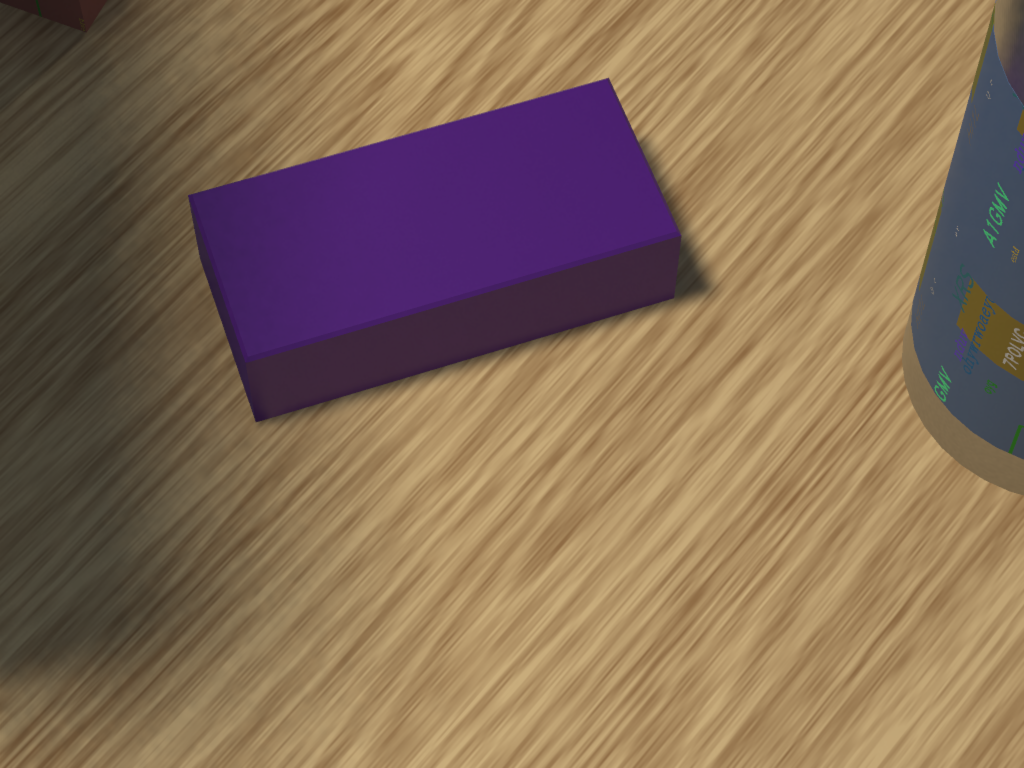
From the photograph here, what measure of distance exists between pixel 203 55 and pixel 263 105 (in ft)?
0.070

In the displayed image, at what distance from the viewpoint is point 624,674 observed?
1.687 feet

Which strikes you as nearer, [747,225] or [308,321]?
[308,321]

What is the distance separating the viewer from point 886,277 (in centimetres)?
56.4

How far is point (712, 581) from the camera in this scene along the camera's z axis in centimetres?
52.5

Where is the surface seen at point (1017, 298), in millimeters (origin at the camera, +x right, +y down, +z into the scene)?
(99, -17, 480)

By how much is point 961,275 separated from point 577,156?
9.6 cm

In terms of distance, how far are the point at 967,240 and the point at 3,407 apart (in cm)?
21.4

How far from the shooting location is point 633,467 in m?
0.539

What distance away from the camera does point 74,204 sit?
57.3 cm

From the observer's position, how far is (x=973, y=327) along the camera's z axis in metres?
0.500

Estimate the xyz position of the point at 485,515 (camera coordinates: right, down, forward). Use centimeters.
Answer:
(-0.6, 2.8, 53.3)

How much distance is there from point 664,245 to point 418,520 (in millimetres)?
81

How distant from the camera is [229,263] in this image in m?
0.532

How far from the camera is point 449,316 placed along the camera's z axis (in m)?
0.533

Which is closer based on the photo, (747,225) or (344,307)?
(344,307)

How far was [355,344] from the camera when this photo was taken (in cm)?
52.9

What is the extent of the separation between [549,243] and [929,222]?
9.6cm

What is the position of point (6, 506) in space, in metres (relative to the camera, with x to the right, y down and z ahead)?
(-0.110, 0.027, 0.533)

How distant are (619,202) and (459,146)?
3.8cm
